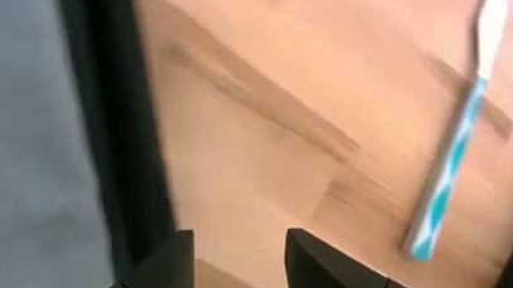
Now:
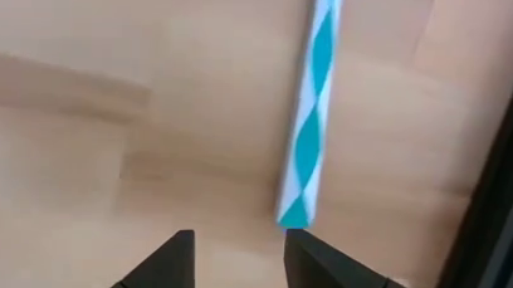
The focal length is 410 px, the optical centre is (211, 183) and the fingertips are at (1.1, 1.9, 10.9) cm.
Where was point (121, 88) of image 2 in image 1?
[345, 138]
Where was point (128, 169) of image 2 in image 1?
[330, 191]
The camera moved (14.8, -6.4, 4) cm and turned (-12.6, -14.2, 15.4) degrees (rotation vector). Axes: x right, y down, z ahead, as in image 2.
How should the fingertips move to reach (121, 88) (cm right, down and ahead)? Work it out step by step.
Match in image 1: (345, 138)
Lens distortion: small
Corrected for the turn = (345, 138) rotated by (12.6, 14.2, -15.4) degrees = (448, -25)
Parallax in x = 448 − 121 = 327 px
Pixels from centre = 448 − 211 = 237 px
Depth = (focal length × move right − pixels from centre × move ahead) ÷ parallax = (410 × 14.8 − 237 × 4) ÷ 327 = (6068 − 948) ÷ 327 = 5120 ÷ 327 = 15.7 cm
Right of the camera = (x − centre x) × depth ÷ focal length = (121 − 211) × 15.7 ÷ 410 = -3.4 cm
Down from the camera = (y − centre y) × depth ÷ focal length = (88 − 183) × 15.7 ÷ 410 = -3.6 cm
From the fingertips = (right, down, depth) − fingertips = (-3.4, -3.6, 15.7) − (1.1, 1.9, 10.9) = (-4.5, -5.5, 4.8) cm
Between the fingers? no
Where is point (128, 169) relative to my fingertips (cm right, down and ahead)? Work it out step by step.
Match in image 1: (330, 191)
Lens distortion: small
Corrected for the turn = (330, 191) rotated by (12.6, 14.2, -15.4) degrees = (441, 44)
Parallax in x = 441 − 128 = 313 px
Pixels from centre = 441 − 211 = 230 px
Depth = (focal length × move right − pixels from centre × move ahead) ÷ parallax = (410 × 14.8 − 230 × 4) ÷ 313 = (6068 − 920) ÷ 313 = 5148 ÷ 313 = 16.4 cm
Right of the camera = (x − centre x) × depth ÷ focal length = (128 − 211) × 16.4 ÷ 410 = -3.3 cm
Down from the camera = (y − centre y) × depth ÷ focal length = (169 − 183) × 16.4 ÷ 410 = -0.6 cm
From the fingertips = (right, down, depth) − fingertips = (-3.3, -0.6, 16.4) − (1.1, 1.9, 10.9) = (-4.4, -2.5, 5.5) cm
Between the fingers? no
